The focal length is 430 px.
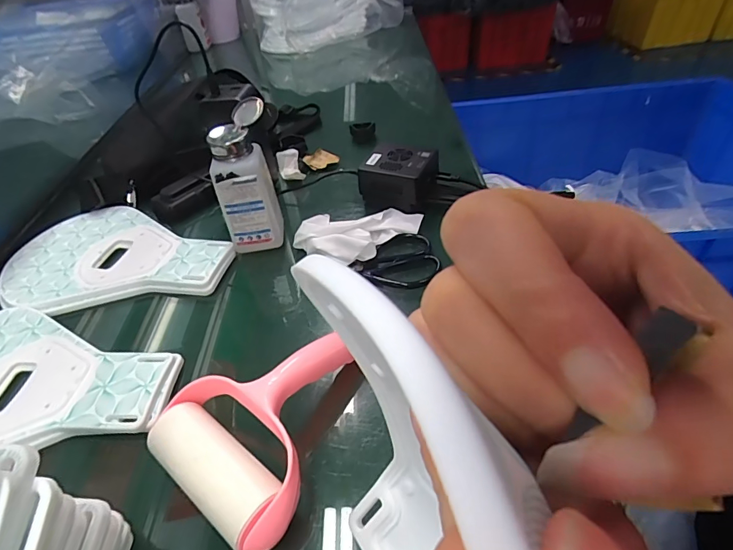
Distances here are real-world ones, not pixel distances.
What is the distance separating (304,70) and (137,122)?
0.587m

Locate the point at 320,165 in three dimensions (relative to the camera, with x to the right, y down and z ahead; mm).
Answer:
(-66, -156, 611)

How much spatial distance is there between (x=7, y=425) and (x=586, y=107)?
38.78 inches

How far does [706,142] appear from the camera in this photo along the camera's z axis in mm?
850

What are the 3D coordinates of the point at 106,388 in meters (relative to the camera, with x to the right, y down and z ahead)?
(-0.212, 0.092, 0.341)

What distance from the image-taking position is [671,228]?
85.6 centimetres

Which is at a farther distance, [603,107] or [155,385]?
[603,107]

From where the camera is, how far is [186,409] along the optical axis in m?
0.296

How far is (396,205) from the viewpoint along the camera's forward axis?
502 millimetres

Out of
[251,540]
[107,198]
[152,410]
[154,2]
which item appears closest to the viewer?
[251,540]

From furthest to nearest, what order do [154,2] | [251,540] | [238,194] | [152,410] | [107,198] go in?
[154,2] → [107,198] → [238,194] → [152,410] → [251,540]

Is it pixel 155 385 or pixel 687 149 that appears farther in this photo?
pixel 687 149

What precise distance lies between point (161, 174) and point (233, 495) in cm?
51.3

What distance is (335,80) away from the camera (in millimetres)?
1166

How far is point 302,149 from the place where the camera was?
2.102 ft

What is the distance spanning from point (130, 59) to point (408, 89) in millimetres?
715

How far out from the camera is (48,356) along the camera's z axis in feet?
1.234

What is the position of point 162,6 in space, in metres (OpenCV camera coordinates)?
(-0.528, -0.695, 1.107)

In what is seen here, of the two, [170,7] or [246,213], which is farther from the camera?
[170,7]

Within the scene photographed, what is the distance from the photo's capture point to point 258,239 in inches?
18.18

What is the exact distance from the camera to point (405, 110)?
1266mm

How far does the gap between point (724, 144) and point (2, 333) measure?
117.0cm

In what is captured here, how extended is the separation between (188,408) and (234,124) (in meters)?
0.273
